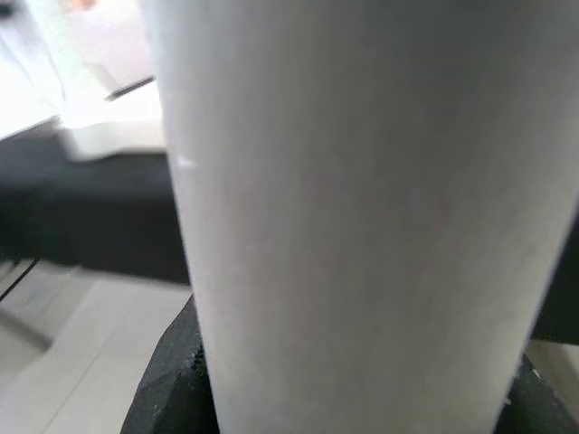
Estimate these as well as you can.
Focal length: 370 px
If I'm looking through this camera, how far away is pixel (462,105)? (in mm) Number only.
41

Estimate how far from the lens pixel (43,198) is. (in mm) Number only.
324

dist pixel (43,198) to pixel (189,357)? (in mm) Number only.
331

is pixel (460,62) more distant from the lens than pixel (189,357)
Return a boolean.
False

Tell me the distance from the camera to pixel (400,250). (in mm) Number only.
47

